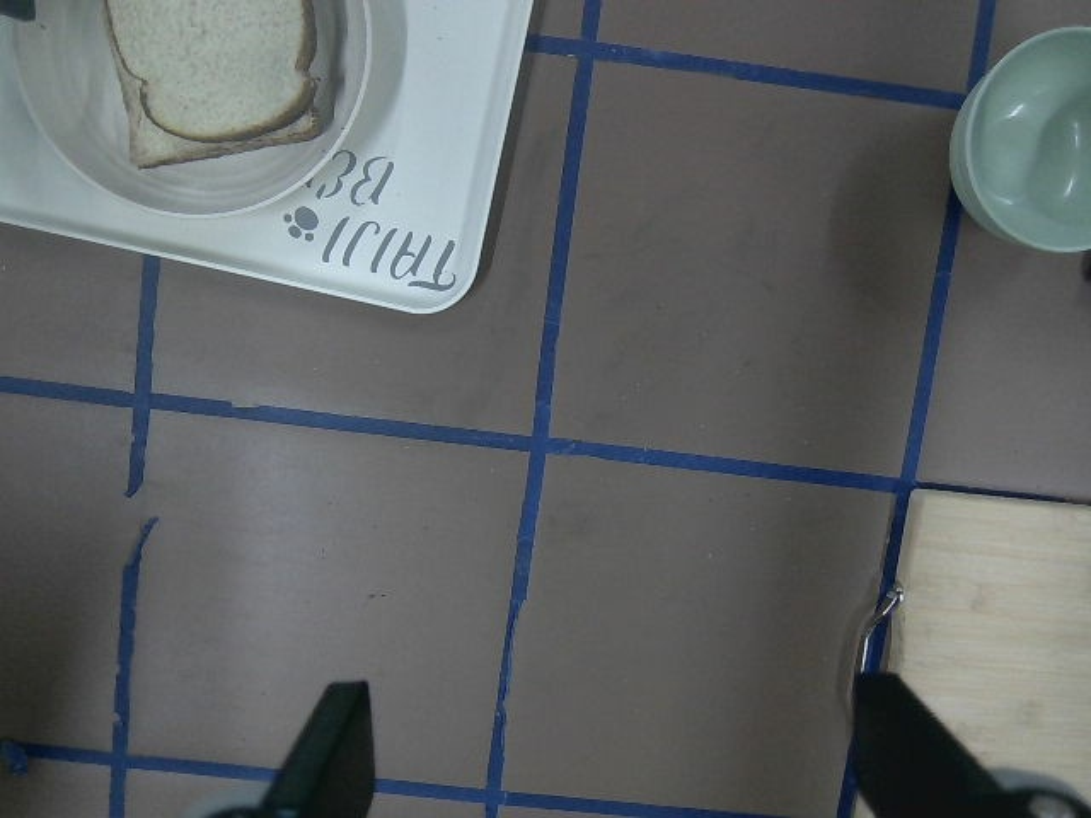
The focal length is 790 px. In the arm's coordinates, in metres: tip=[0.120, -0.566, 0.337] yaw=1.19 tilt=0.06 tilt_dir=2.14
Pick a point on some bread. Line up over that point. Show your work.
Bread: pixel (188, 115)
Spot straight below the gripper: (551, 467)
Offset right in the image ≈ -0.199 m
Offset up in the image ≈ 0.210 m
Image right, in the arm's axes = (cos(yaw), sin(yaw)) = (cos(1.19), sin(1.19)) = (0.372, 0.928)
Image up, in the arm's axes = (-sin(yaw), cos(yaw)) = (-0.928, 0.372)
Move = offset right · image right + offset up · image up = -0.199 · (0.372, 0.928) + 0.210 · (-0.928, 0.372) = (-0.269, -0.107) m
Target = tip + move = (0.120, -0.566) + (-0.269, -0.107) = (-0.149, -0.673) m
Distance to move = √((-0.269)² + (-0.107)²) = 0.289 m
Already lined up (within 0.02 m)? 0.289 ≥ 0.02, so no
